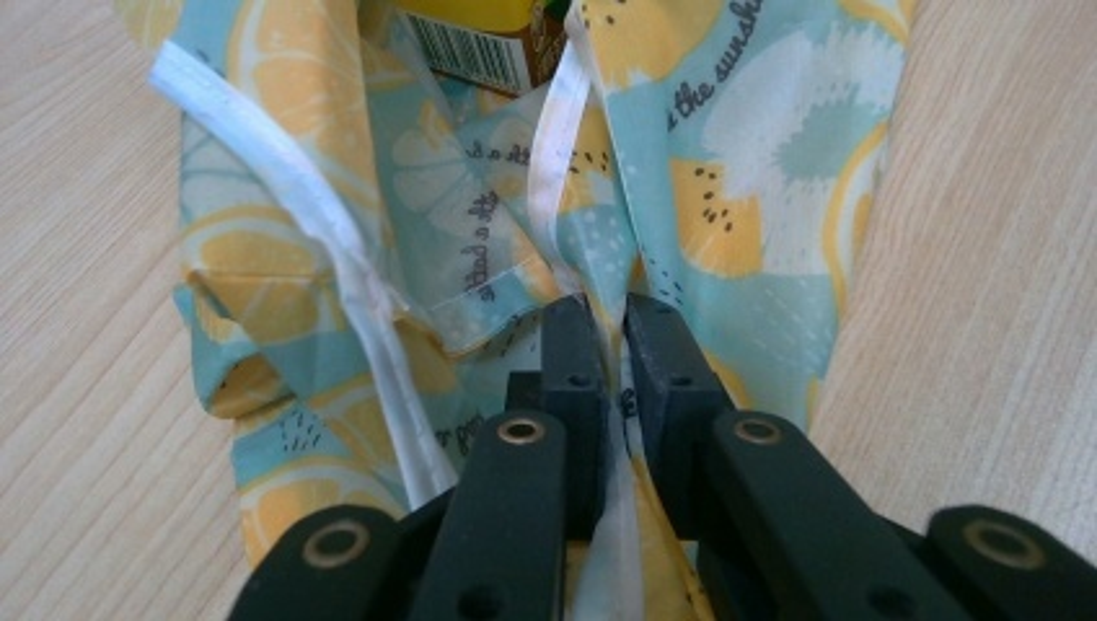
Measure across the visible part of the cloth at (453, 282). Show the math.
Physical size ≈ 12.0 cm
Endpoints: (184, 282), (849, 282)
Size in pixels = 849 - 184 = 665 px
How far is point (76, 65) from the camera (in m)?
0.191
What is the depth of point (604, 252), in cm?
10.7
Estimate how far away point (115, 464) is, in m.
0.135
